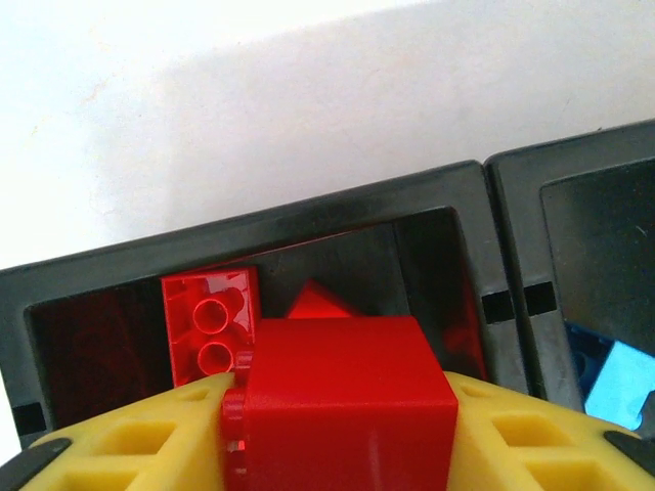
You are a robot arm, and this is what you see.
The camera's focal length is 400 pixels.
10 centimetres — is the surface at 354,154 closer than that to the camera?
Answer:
No.
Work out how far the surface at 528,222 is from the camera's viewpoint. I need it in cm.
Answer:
9.2
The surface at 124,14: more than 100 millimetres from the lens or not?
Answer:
Yes.
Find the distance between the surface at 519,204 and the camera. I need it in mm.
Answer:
92
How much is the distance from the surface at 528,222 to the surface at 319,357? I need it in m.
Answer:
0.056
